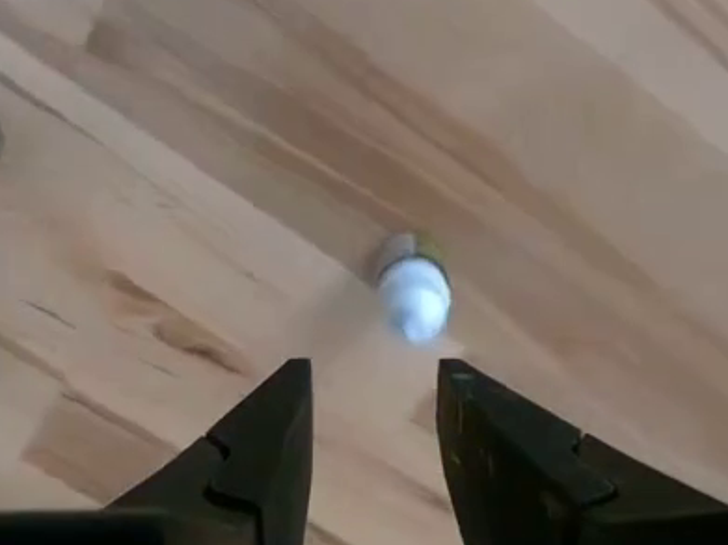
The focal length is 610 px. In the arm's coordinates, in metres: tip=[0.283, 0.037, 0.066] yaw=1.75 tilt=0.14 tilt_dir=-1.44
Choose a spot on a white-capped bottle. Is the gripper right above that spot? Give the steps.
White-capped bottle: at (414, 283)
Where the gripper would land: (387, 295)
Gap right in the image ≈ 0.006 m
Gap up in the image ≈ 0.003 m
Image right, in the arm's axes = (cos(yaw), sin(yaw)) = (cos(1.75), sin(1.75)) = (-0.178, 0.984)
Image up, in the arm's axes = (-sin(yaw), cos(yaw)) = (-0.984, -0.178)
Move = gap right × image right + gap up × image up = 0.006 × (-0.178, 0.984) + 0.003 × (-0.984, -0.178) = (-0.004, 0.005) m
Target = tip + move = (0.283, 0.037) + (-0.004, 0.005) = (0.279, 0.042) m
Distance to move = √((-0.004)² + 0.005²) = 0.006 m
Lined up (within 0.02 m)? 0.006 < 0.02, so yes
